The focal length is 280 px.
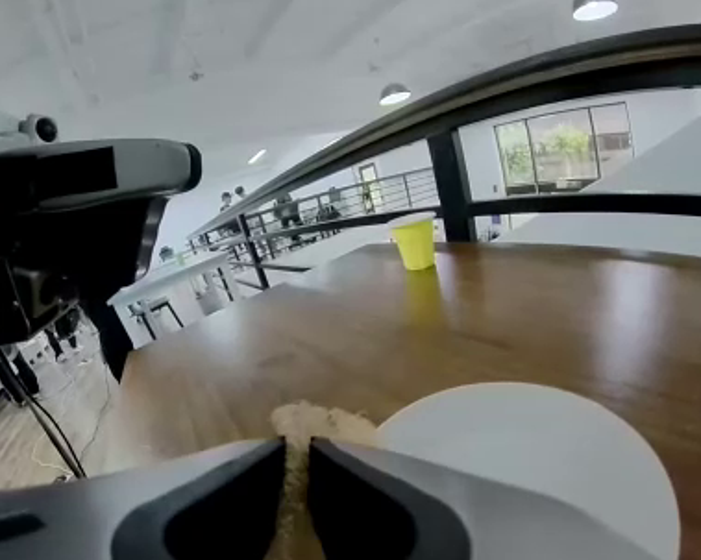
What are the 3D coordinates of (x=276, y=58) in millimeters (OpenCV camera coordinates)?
(-1063, -3690, 3852)

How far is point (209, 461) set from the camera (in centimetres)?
7.2

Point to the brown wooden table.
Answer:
[626, 313]

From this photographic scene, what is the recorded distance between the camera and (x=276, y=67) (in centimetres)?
391.9

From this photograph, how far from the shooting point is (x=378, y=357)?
0.25 meters

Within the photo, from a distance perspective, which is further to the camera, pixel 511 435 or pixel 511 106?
pixel 511 106

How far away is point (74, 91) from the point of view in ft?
7.25

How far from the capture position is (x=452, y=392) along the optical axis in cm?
16.6

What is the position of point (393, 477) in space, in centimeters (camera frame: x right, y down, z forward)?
(1.4, 5.7, 7.1)

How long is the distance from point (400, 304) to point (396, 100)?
16.671 ft

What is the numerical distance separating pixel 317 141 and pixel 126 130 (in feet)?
10.95

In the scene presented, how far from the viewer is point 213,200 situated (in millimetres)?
4627

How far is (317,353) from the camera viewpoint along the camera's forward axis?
0.28 meters

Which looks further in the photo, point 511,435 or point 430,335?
point 430,335

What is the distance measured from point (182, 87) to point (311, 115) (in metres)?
2.27

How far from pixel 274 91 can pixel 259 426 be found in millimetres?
5285

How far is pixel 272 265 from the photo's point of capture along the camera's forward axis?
5.276 feet

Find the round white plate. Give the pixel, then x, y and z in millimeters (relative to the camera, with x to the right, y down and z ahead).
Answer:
(535, 459), at (96, 86, 114)

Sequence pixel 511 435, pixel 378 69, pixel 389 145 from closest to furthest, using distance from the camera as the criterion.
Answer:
pixel 511 435 → pixel 389 145 → pixel 378 69
